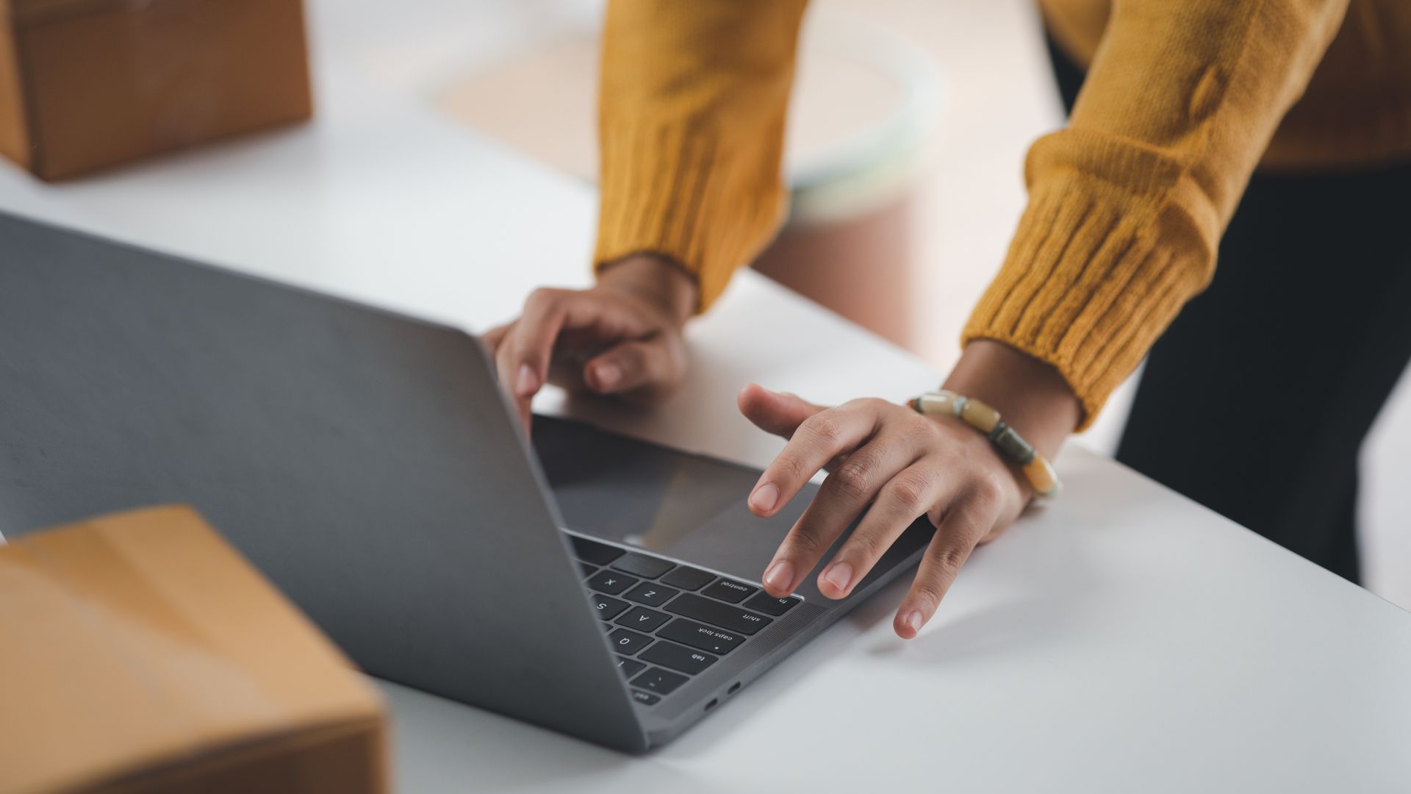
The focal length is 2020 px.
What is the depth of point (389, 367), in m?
0.68
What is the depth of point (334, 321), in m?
0.68
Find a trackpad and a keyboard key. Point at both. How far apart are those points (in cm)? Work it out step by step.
Trackpad: at (658, 498), depth ≈ 91.9 cm
Keyboard key: at (719, 613), depth ≈ 82.9 cm
Offset across the image ≈ 5.1 cm
Depth offset = 91.9 − 82.9 = 9.0 cm
Straight-line distance = √(offset across the image² + depth offset²) = √(5.1² + 9.0²) = 10.3 cm
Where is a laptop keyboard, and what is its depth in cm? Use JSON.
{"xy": [668, 613], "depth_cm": 82.4}
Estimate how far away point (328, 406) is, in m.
0.70
